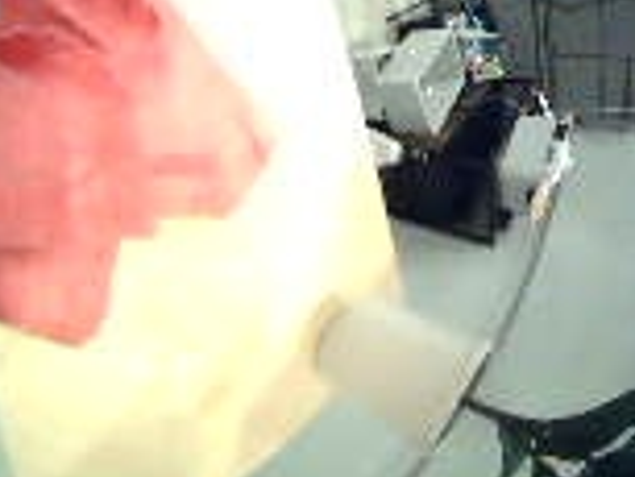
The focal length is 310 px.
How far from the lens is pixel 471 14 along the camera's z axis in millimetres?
1298

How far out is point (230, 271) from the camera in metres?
0.330

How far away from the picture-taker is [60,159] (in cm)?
16.4

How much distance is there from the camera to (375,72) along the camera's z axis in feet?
3.692

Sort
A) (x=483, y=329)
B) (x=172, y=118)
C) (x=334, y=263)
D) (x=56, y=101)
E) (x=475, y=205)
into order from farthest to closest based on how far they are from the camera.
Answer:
(x=475, y=205)
(x=483, y=329)
(x=334, y=263)
(x=172, y=118)
(x=56, y=101)

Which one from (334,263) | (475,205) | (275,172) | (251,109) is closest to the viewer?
(251,109)

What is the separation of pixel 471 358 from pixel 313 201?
0.936 feet

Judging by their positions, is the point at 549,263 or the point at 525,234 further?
the point at 525,234

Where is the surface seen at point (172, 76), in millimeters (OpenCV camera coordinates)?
(-113, -115, 200)

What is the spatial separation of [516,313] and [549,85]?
4.508ft

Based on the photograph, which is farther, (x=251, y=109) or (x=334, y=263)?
(x=334, y=263)

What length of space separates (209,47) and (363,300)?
42.2 centimetres

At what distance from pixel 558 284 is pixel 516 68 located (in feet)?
4.306

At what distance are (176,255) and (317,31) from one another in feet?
0.898

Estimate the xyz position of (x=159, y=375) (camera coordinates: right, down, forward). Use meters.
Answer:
(-0.163, 0.156, 0.318)

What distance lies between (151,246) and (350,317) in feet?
1.039

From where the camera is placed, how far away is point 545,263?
3.495ft

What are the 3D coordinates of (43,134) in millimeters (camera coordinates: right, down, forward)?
(-175, -50, 150)

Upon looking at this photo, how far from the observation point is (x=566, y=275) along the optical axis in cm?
100.0

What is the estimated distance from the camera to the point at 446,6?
1393mm

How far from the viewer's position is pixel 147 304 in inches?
11.05

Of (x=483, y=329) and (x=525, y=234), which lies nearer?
(x=483, y=329)

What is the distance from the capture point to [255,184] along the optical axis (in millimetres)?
310
